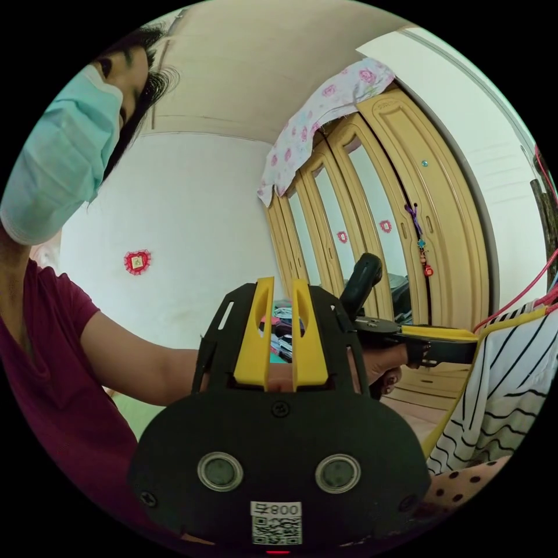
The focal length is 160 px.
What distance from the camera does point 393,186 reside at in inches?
28.71

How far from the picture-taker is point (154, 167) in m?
1.381

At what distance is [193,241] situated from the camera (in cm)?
167.6

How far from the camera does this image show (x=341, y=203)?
110.6 centimetres

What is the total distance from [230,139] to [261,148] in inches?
20.46

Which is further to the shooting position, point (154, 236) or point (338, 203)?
point (154, 236)

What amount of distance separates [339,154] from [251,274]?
157.8 centimetres

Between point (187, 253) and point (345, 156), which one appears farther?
point (187, 253)

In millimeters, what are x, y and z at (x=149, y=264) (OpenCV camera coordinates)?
(-1440, -197, 1434)

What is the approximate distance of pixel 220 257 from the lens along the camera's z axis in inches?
71.88

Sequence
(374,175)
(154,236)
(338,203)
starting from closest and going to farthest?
(374,175), (338,203), (154,236)

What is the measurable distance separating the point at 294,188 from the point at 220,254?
3.656 ft

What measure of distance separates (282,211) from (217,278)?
1.049 metres

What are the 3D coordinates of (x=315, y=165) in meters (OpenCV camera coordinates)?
(0.303, -1.025, 1.191)

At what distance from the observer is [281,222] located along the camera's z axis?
171.6 centimetres

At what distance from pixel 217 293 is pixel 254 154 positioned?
2.157 metres

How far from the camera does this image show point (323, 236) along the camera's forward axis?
1.323 m

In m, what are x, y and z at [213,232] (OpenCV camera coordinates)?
(-0.804, -0.594, 1.788)

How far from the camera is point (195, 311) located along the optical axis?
1669mm

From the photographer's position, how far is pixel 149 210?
140.8 cm

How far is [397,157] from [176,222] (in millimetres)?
2111

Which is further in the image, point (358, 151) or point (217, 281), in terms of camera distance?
point (217, 281)

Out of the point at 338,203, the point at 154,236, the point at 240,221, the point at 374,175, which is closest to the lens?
the point at 374,175
